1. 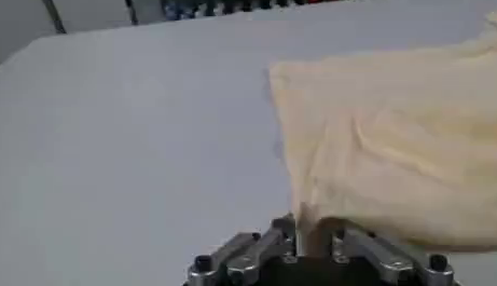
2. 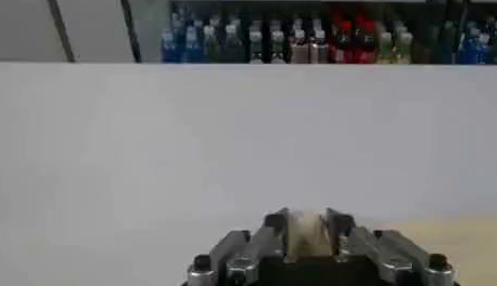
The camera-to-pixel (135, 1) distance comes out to 1.117 metres.
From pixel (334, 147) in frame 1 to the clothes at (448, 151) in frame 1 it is 0.092 metres.
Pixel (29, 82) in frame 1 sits 0.512 metres from the camera.
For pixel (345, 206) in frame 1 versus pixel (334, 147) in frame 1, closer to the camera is pixel (345, 206) in frame 1.
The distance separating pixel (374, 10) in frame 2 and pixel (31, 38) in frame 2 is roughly 1.702 metres.
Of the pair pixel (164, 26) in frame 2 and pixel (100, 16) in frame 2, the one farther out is pixel (100, 16) in frame 2.
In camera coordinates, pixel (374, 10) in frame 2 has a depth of 1.150 metres.
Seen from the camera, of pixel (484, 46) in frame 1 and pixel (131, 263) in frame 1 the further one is pixel (484, 46) in frame 1.
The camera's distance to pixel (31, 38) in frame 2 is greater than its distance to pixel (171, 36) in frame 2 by 0.736 metres.
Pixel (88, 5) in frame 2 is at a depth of 1.786 metres.
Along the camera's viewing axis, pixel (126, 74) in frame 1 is 0.495 metres out.
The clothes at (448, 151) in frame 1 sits 0.270 metres from the camera.
